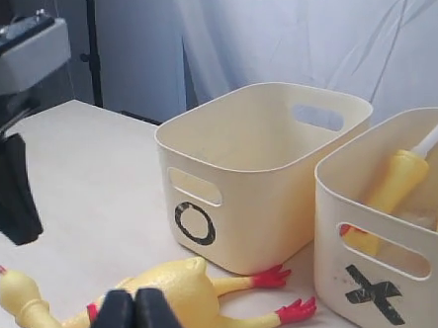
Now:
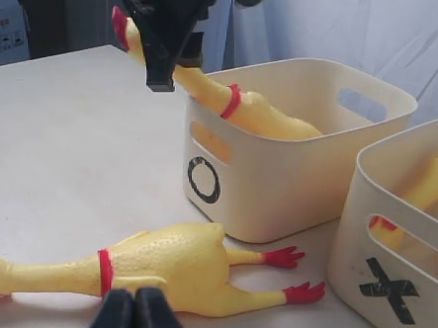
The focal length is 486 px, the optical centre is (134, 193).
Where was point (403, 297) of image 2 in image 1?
[388, 299]
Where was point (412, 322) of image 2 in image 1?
[402, 322]
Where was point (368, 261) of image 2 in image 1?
[347, 269]
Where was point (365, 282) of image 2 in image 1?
[349, 289]
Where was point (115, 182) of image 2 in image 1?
[96, 232]
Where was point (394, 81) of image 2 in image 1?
[346, 89]
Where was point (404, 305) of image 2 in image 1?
[391, 306]
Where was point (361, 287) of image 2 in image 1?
[347, 295]
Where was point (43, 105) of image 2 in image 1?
hidden
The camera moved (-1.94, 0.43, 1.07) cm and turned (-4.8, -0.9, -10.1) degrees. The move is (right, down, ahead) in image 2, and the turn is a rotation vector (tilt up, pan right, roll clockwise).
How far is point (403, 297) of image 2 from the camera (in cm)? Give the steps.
In image 1: (388, 299)
Lens distortion: small
With the camera's turn undone = (388, 299) rotated by (4.8, 0.9, 10.1) degrees = (374, 301)
Parallax in x = 374 - 403 = -29 px
Pixels from centre = 374 - 134 = 240 px
Depth = (focal length × move right - pixels from centre × move ahead) / parallax = (486 × (-1.94) - 240 × 1.07) / (-29) = (-942.84 - 256.8) / (-29) = -1199.64 / (-29) = 41.4 cm
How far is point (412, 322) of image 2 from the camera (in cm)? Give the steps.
In image 1: (402, 322)
Lens distortion: small
With the camera's turn undone = (402, 322) rotated by (4.8, 0.9, 10.1) degrees = (383, 325)
Parallax in x = 383 - 412 = -29 px
Pixels from centre = 383 - 134 = 249 px
Depth = (focal length × move right - pixels from centre × move ahead) / parallax = (486 × (-1.94) - 249 × 1.07) / (-29) = (-942.84 - 266.43) / (-29) = -1209.27 / (-29) = 41.7 cm
